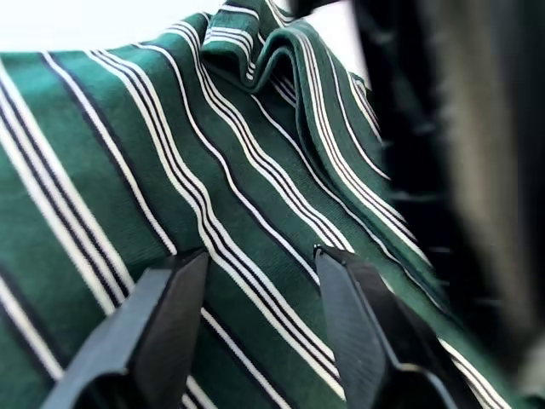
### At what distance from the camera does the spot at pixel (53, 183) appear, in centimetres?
approx. 8.4 cm

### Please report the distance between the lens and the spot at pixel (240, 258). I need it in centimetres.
approx. 10.9 cm

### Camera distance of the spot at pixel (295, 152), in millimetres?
approx. 146 mm

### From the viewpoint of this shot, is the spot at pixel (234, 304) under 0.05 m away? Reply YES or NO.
NO

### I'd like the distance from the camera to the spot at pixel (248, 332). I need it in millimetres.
approx. 103 mm

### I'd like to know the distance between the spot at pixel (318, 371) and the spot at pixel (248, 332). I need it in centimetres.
approx. 3.2 cm

